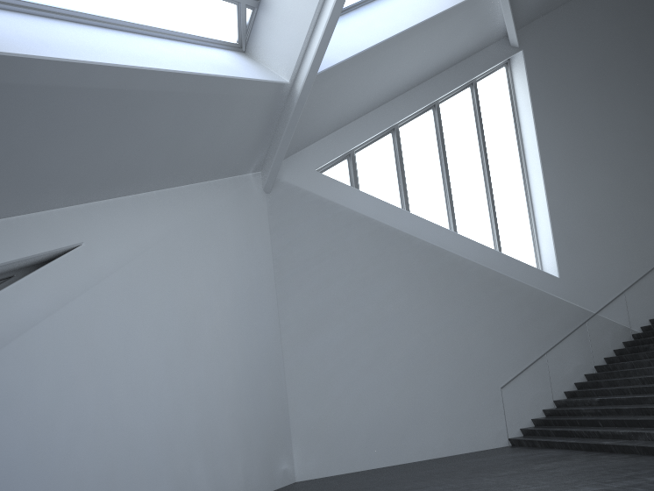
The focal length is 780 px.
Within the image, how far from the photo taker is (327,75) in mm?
14679

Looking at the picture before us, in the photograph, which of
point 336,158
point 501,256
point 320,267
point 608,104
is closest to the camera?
point 320,267

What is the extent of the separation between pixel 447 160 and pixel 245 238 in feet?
21.6

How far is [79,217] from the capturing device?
9.66 m

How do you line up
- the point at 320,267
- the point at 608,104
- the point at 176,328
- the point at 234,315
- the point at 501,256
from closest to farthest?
the point at 176,328 < the point at 234,315 < the point at 320,267 < the point at 501,256 < the point at 608,104

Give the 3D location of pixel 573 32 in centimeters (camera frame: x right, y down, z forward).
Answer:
(657, -565, 2100)

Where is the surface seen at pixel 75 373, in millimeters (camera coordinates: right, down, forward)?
(-2840, 1442, 8726)

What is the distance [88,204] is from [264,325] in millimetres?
5020

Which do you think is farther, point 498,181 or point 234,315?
point 498,181

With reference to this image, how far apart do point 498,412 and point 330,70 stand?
818cm

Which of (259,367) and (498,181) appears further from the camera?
(498,181)

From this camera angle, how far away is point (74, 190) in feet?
31.0

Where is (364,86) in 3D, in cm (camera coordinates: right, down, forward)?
(76, -325, 1605)

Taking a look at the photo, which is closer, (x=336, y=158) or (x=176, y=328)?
(x=176, y=328)

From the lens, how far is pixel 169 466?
10.2 m

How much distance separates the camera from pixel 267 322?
1433 centimetres

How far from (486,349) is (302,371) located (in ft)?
15.2

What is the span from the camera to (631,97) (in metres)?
21.6

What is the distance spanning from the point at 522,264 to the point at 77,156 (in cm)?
1197

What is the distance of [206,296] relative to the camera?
1215 centimetres

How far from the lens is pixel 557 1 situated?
2053 centimetres

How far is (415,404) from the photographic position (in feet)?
52.3

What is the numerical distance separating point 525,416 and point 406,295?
13.1 feet
